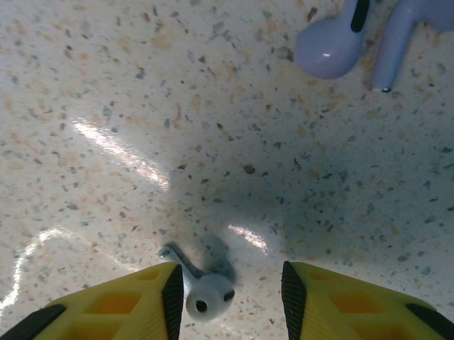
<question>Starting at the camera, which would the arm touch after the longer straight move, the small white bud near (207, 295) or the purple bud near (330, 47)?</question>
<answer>the small white bud</answer>
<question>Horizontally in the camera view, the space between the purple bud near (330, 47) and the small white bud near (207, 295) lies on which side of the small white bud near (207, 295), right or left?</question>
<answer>right</answer>
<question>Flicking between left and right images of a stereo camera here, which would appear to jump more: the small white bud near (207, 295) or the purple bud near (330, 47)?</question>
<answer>the purple bud</answer>
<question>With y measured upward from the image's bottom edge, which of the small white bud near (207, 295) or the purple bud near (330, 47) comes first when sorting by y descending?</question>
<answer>the purple bud</answer>
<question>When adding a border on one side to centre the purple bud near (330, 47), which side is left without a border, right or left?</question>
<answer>left</answer>
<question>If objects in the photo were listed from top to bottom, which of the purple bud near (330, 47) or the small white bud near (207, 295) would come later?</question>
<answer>the small white bud</answer>
